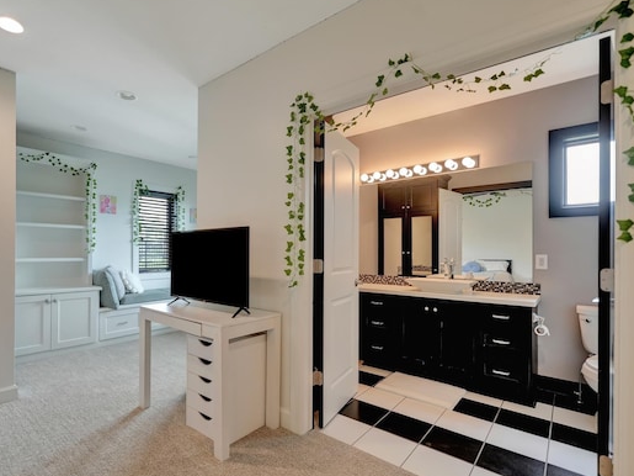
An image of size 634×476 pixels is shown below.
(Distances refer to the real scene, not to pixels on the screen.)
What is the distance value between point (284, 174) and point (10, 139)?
7.58 feet

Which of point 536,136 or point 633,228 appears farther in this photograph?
point 536,136

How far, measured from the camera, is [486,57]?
1.68 m

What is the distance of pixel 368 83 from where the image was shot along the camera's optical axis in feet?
6.56

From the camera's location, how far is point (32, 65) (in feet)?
8.13

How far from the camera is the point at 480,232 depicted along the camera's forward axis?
133 inches

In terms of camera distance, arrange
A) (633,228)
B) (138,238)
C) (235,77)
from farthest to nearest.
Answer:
(138,238) → (235,77) → (633,228)

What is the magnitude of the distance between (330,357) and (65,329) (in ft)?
11.0

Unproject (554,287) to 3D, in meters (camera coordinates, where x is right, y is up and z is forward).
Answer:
(1.95, -0.42, 2.98)

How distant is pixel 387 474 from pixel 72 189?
481cm

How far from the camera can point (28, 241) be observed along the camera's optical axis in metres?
3.89

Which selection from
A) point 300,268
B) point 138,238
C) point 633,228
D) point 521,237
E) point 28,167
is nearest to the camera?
point 633,228

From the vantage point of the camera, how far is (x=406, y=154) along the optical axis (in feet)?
12.5

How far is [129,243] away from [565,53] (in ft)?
17.7

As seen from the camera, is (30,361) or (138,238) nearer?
(30,361)

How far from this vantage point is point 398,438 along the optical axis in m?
2.24

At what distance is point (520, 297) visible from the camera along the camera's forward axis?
2.87 m

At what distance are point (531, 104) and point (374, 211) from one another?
1.68 meters

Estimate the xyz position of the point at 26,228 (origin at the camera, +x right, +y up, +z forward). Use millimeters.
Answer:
(-3617, 116, 3864)

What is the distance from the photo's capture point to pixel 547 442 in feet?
7.34

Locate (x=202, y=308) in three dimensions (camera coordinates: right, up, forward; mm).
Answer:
(-894, -548, 2520)

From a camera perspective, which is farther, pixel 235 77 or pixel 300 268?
pixel 235 77

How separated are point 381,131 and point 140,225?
3.88 m
